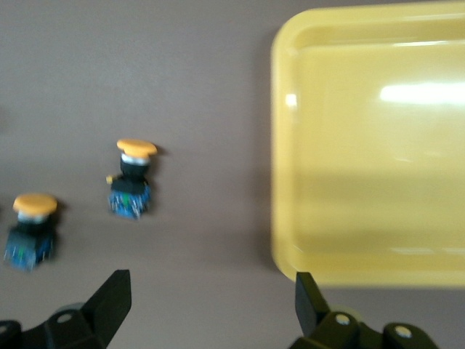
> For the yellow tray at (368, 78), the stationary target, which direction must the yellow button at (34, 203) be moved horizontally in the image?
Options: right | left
right
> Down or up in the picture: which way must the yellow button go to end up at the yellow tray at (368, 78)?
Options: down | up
up
